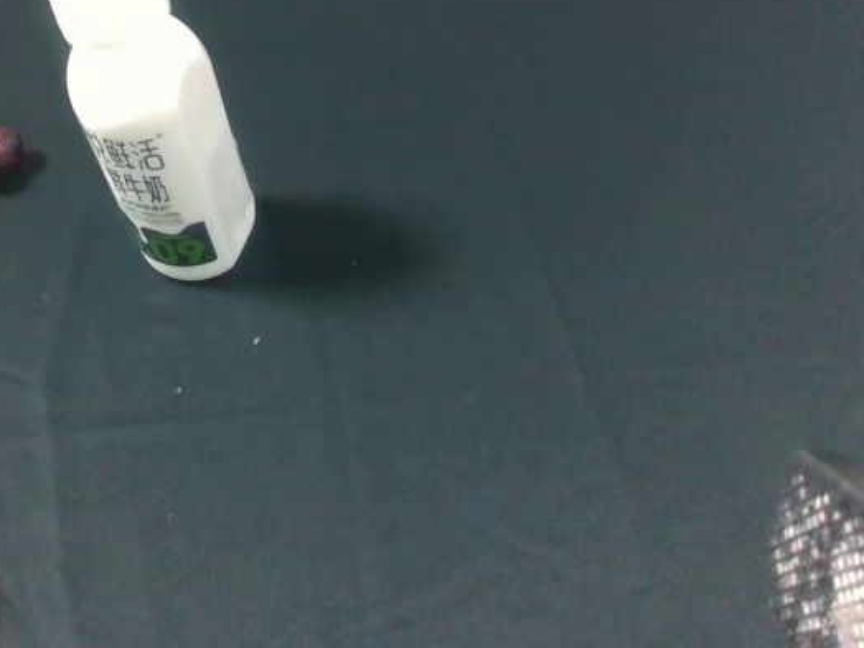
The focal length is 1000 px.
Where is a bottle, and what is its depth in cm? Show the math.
Location: (144, 88)
Edges: (87, 135), (218, 91)
Size in pixels = √((218 − 87)² + (135 − 91)²) = 138 px
Real size ≈ 5.6 cm
Depth = focal length × real size / size in pixels = 1000 × 5.6 / 138 = 40.6 cm
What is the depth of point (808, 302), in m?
0.427
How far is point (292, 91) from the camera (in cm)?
55.1
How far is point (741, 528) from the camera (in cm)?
36.8
